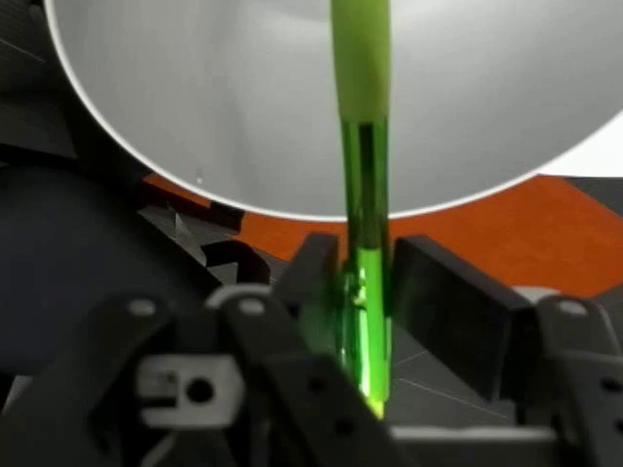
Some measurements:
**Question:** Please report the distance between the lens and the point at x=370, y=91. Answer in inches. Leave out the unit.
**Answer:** 5.8

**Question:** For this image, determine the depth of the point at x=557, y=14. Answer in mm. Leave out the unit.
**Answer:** 241

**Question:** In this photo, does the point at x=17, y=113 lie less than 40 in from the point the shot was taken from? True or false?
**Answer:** False

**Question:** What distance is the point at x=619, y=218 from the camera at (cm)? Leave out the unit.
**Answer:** 166.4

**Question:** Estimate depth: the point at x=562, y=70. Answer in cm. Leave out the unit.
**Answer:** 24.2

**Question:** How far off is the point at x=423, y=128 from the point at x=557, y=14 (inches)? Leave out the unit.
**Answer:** 2.3

